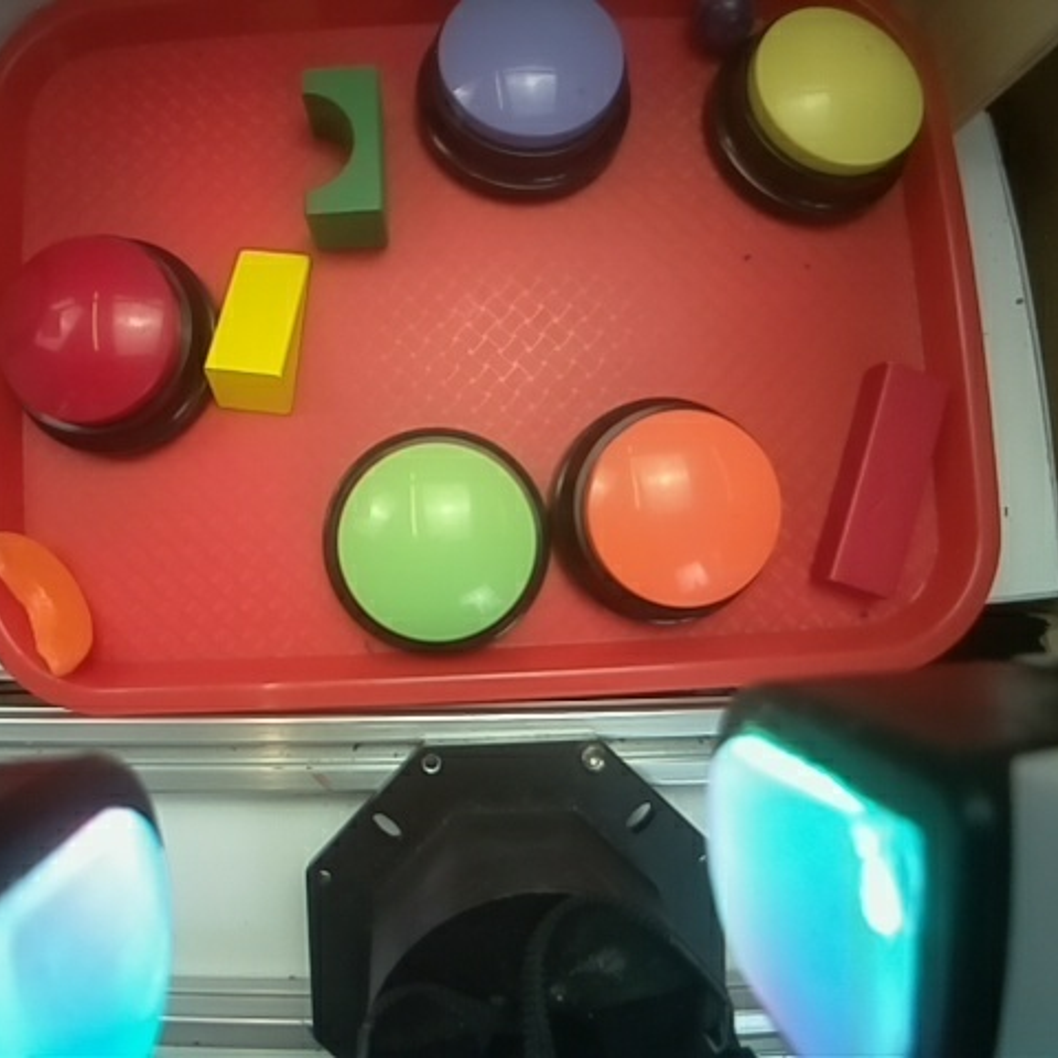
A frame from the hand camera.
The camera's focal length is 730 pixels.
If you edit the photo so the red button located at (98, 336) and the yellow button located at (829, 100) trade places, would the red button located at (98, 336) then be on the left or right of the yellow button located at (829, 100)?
right
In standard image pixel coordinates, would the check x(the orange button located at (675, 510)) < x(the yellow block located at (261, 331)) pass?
no
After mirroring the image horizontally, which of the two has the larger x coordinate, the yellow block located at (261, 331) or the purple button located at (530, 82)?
the yellow block
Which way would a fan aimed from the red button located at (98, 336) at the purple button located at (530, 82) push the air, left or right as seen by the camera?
right
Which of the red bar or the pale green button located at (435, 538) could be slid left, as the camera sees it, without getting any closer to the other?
the pale green button
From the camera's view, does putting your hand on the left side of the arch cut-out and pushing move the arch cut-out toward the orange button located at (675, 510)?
yes
